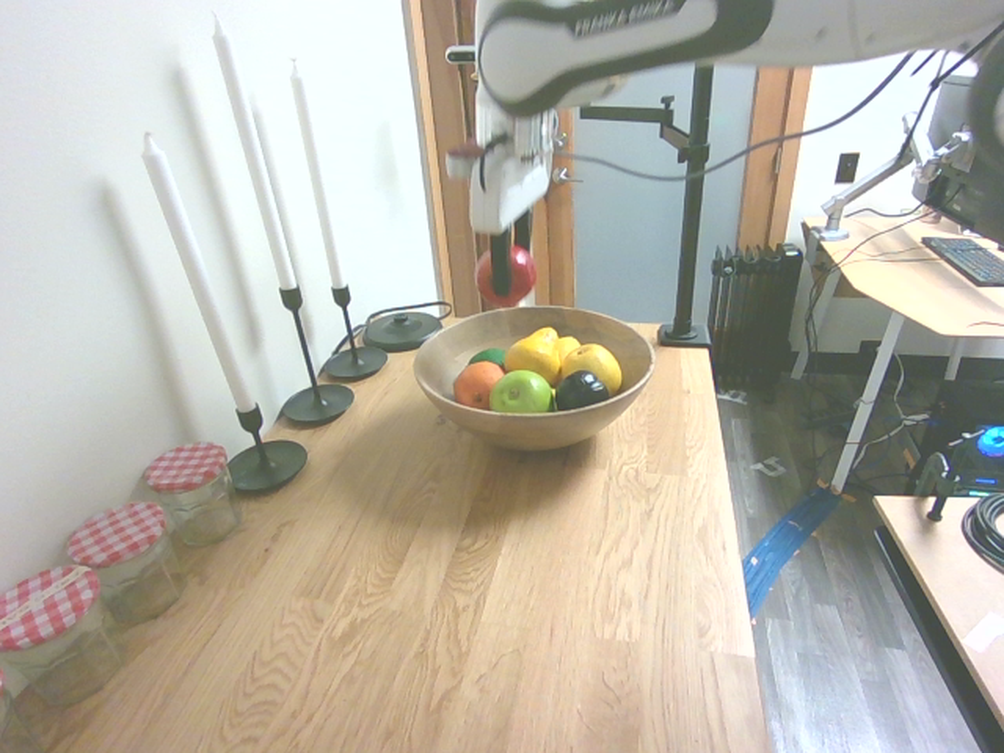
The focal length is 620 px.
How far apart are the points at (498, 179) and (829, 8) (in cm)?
31.9
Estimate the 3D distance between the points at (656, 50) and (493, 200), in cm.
22.7
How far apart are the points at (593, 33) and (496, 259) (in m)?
0.307
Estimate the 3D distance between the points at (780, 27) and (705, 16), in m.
0.054
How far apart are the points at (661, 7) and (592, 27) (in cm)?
5.5
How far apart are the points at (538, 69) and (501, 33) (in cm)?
4.4
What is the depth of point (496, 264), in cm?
76.4
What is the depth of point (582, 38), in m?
0.497
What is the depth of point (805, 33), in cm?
45.2
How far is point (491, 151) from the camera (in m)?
0.638
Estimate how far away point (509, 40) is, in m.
0.519
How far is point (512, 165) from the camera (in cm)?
67.9
